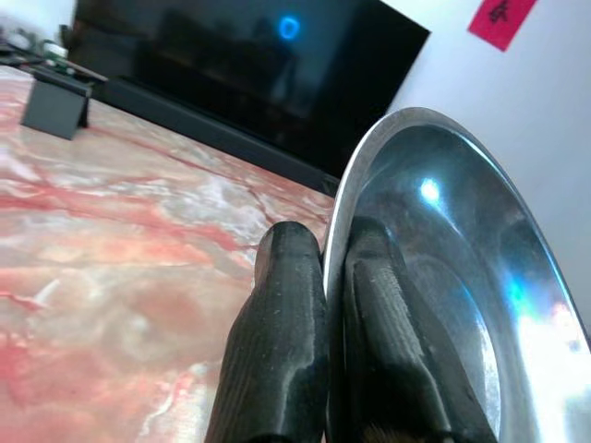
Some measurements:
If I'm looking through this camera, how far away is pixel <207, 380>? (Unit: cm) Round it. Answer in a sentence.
The z-distance from the camera to pixel <207, 380> is 28 centimeters.

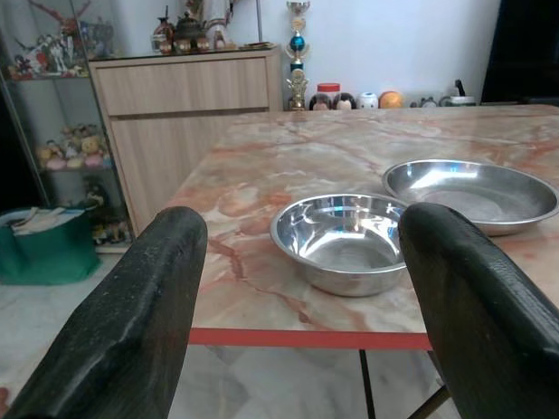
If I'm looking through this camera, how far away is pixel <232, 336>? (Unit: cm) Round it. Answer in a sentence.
The z-distance from the camera to pixel <232, 336> is 28 centimeters.

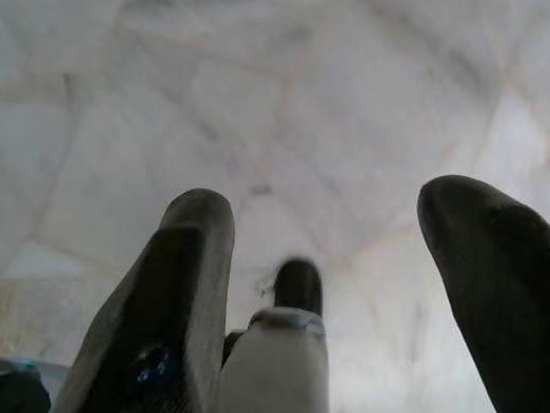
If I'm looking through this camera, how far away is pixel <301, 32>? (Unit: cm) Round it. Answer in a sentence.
The z-distance from the camera to pixel <301, 32> is 67 centimeters.

